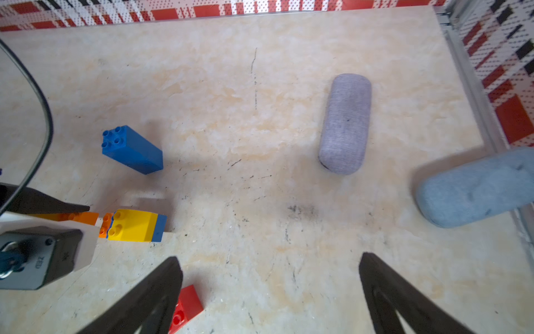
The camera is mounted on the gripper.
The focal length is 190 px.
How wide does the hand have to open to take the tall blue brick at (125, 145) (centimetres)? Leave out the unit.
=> 4.5
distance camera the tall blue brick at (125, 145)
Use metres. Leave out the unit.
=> 0.243
